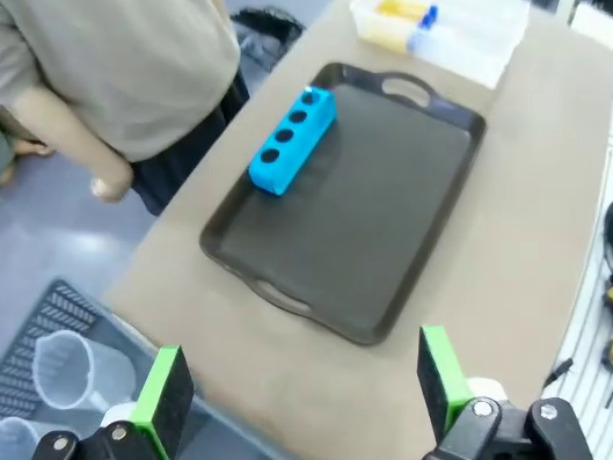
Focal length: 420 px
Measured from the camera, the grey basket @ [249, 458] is 46.6 cm away.
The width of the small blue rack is 6.4 cm.
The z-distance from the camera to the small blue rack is 57.4 cm.
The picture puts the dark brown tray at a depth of 55.9 cm.
